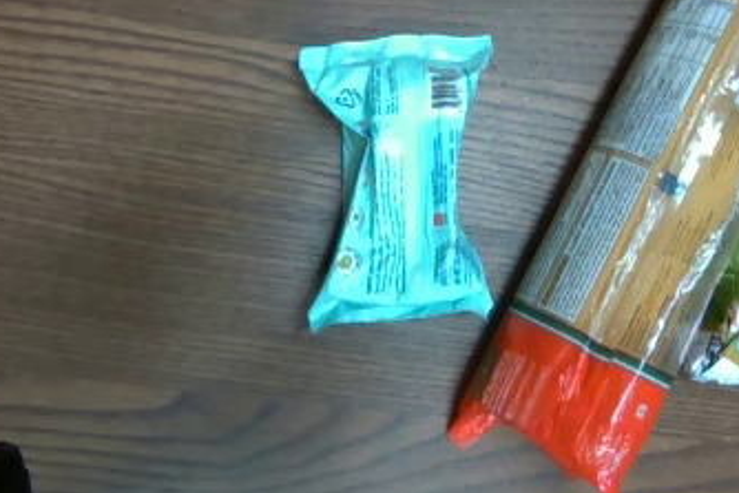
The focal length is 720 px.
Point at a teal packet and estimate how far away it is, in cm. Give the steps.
Location: (397, 82)
Opposite edges: (395, 36), (405, 319)
Size in the image = sqrt((405 - 395)**2 + (319 - 36)**2) = 283 px
Real size ~ 12.4 cm
Distance = focal length * real size / size in the image = 720 * 12.4 / 283 = 31.5 cm
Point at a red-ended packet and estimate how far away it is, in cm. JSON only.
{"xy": [598, 326], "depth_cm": 29.9}
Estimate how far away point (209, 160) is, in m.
0.326
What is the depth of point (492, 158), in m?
0.341
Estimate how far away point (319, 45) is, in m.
0.330
